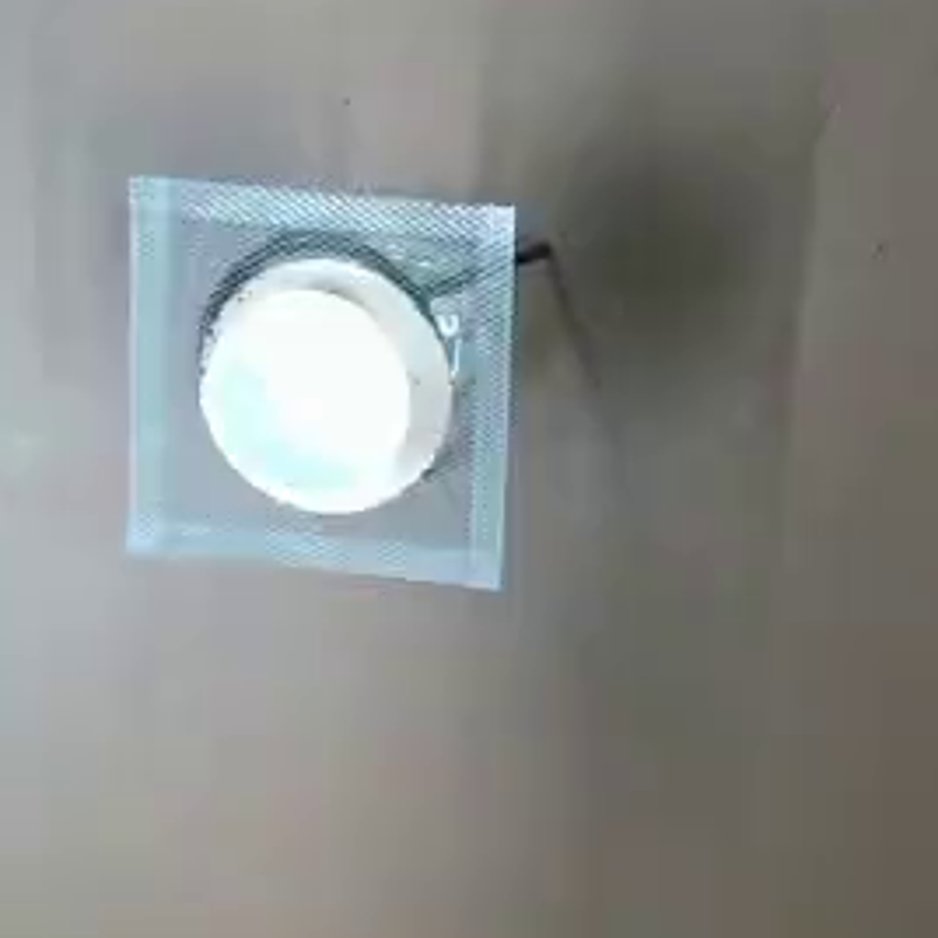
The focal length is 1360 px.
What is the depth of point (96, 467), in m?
0.59
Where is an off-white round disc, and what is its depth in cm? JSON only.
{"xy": [327, 397], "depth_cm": 42.5}
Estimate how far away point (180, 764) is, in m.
0.62
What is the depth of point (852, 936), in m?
0.63
